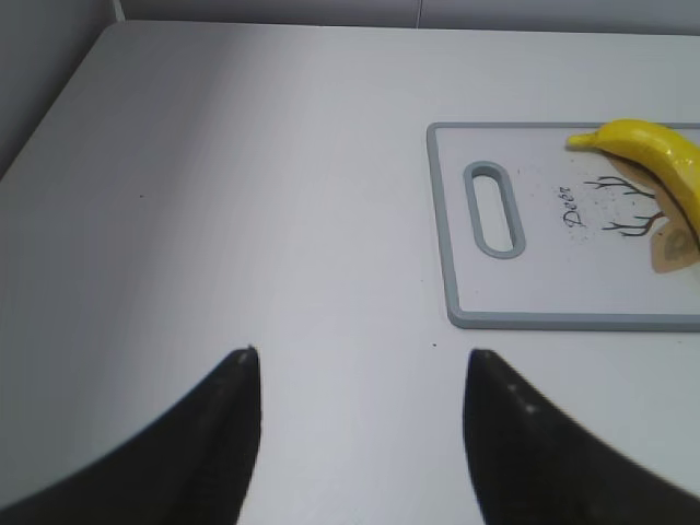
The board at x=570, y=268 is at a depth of 16.3 inches.
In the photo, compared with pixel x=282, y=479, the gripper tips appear higher.
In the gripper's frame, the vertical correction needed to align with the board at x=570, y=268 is 3.4 inches down.
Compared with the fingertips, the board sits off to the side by 6.4 inches right.
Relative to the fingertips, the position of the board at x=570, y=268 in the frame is higher.
